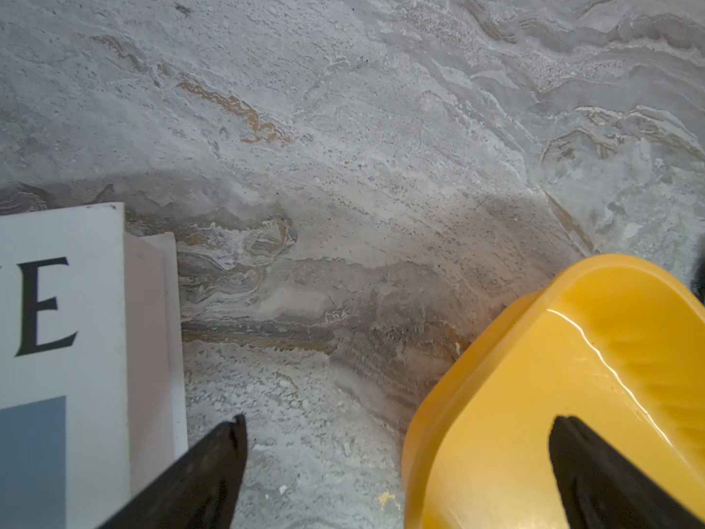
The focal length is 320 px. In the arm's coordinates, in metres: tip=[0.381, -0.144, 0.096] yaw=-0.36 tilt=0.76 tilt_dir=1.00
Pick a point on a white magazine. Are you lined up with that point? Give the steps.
White magazine: at (33, 325)
Where the gripper would land if it went straight down: (371, 386)
Offset right in the picture ~ -0.126 m
Offset up in the picture ~ 0.027 m
Picture right, in the arm's axes = (cos(yaw), sin(yaw)) = (cos(-0.36), sin(-0.36)) = (0.936, -0.352)
Picture up, in the arm's axes = (-sin(yaw), cos(yaw)) = (0.352, 0.936)
Move = offset right * picture right + offset up * picture up = -0.126 * (0.936, -0.352) + 0.027 * (0.352, 0.936) = (-0.108, 0.070) m
New position = tip + move = (0.381, -0.144) + (-0.108, 0.070) = (0.273, -0.074) m
Distance to move = sqrt((-0.108)**2 + 0.070**2) = 0.129 m
Lined up (within 0.02 m)? 0.129 >= 0.02, so no
